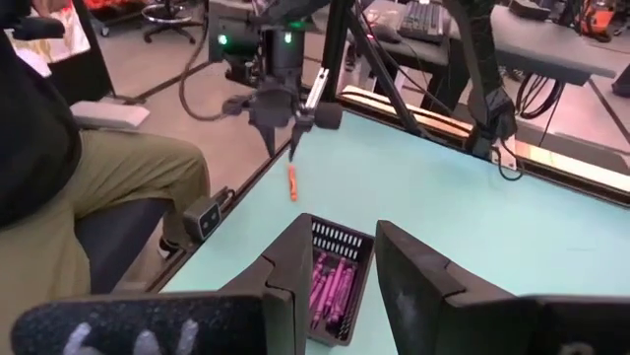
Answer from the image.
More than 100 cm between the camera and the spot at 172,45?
yes
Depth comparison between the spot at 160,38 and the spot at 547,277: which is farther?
The spot at 160,38 is farther.
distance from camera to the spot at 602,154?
Approximately 255 cm.
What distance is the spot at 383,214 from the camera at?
55 cm.
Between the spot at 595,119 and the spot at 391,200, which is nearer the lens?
Pretty sure it's the spot at 391,200.
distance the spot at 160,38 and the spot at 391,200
Around 321 cm.
